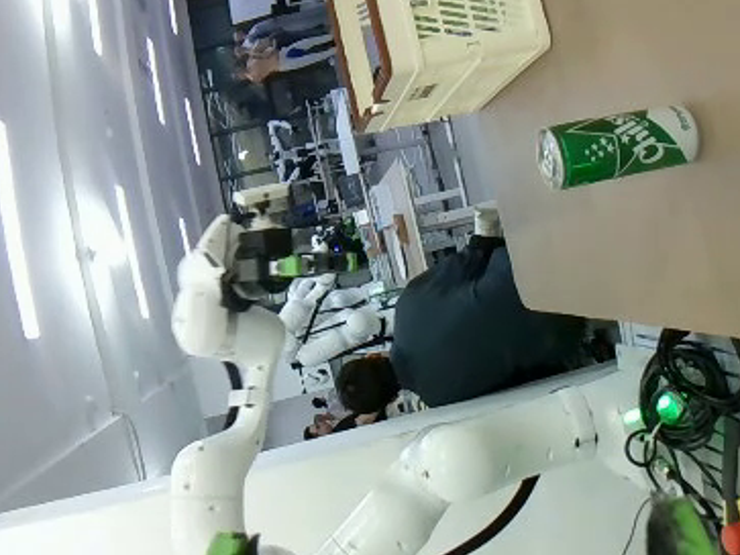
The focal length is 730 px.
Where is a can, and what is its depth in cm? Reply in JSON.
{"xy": [598, 149], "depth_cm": 57.7}
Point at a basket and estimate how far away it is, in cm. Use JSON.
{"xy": [435, 3], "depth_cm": 78.4}
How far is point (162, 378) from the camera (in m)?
5.130
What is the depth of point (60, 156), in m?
3.915
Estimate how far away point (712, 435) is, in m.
0.939
